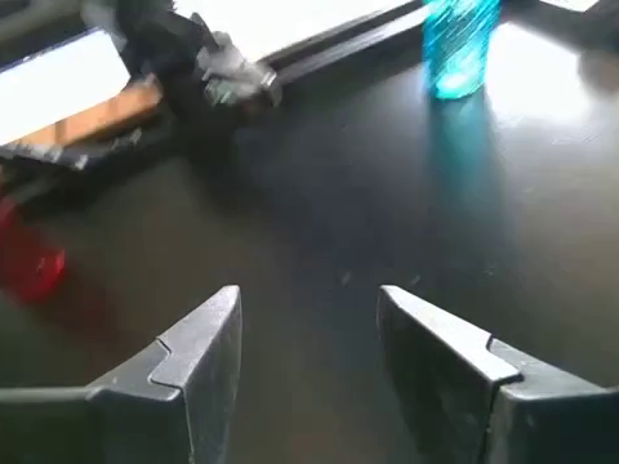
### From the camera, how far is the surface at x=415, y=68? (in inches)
17.0 inches

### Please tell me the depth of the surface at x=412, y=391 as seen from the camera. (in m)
0.088 meters

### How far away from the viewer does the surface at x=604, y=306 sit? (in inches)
9.5 inches

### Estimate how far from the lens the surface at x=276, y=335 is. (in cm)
26.5 centimeters

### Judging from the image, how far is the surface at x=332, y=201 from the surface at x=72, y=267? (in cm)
22.5 centimeters

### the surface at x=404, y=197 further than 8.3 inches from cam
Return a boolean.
true

